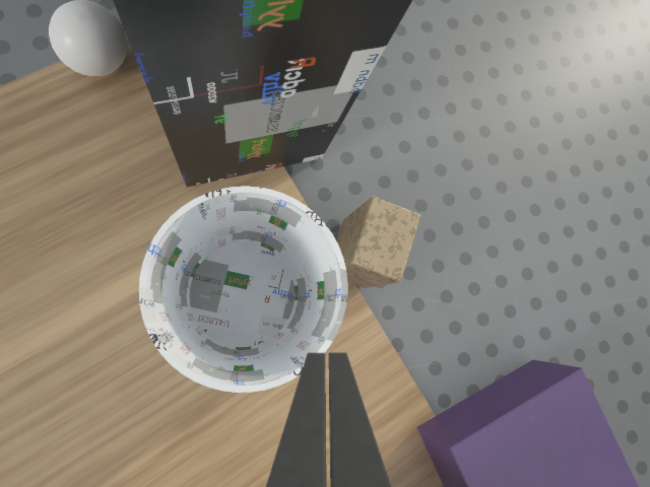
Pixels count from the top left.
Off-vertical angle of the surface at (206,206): 3 degrees
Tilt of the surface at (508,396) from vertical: 0 degrees
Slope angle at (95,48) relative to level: 49 degrees
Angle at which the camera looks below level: 76 degrees
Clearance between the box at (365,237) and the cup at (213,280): 0.6 inches
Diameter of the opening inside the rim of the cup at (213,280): 3.2 inches
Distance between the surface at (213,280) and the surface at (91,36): 6.3 inches
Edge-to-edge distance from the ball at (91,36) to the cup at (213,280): 4.9 inches
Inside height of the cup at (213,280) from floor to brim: 4.2 inches
